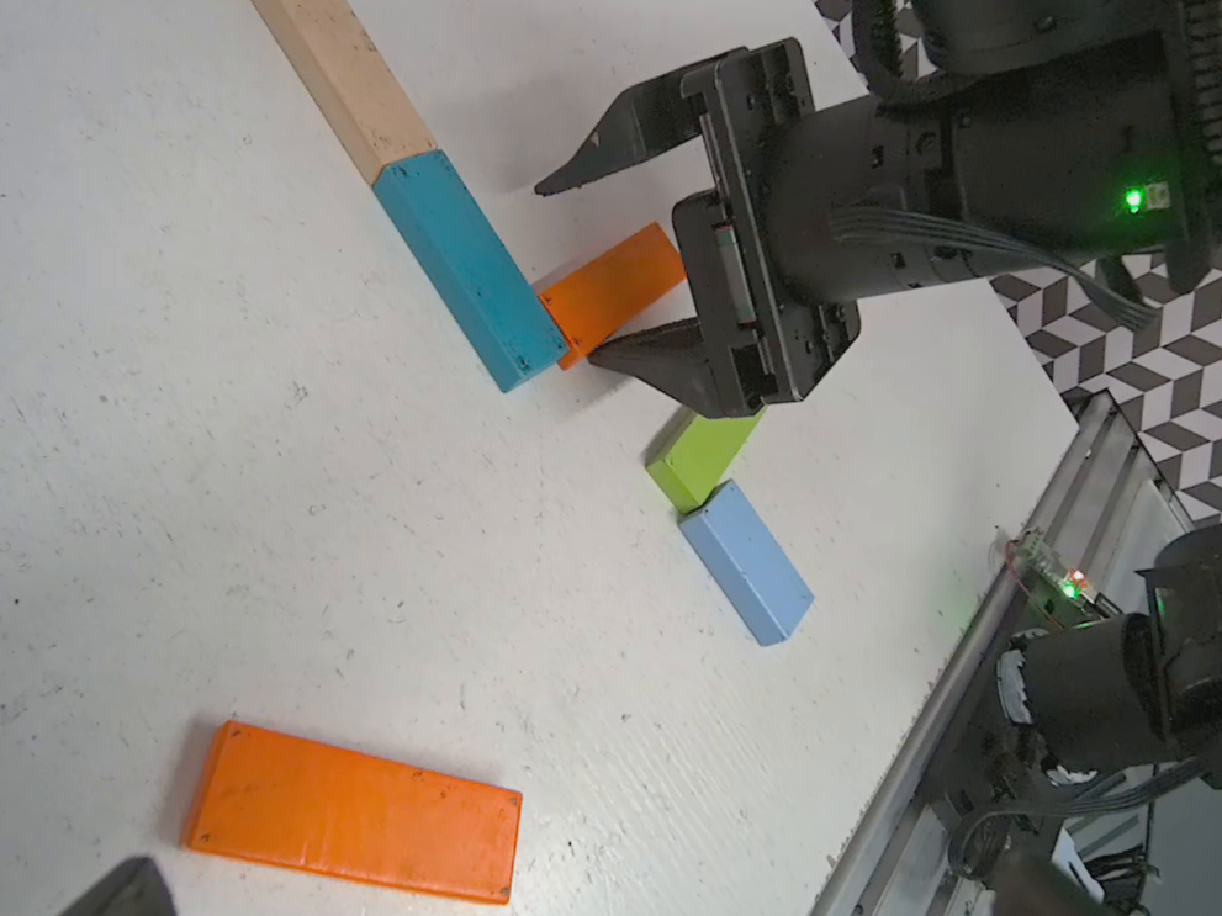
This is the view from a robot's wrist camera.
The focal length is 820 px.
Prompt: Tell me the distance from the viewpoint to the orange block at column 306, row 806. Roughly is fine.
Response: 22 centimetres

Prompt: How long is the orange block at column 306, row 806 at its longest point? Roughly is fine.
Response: 9 centimetres

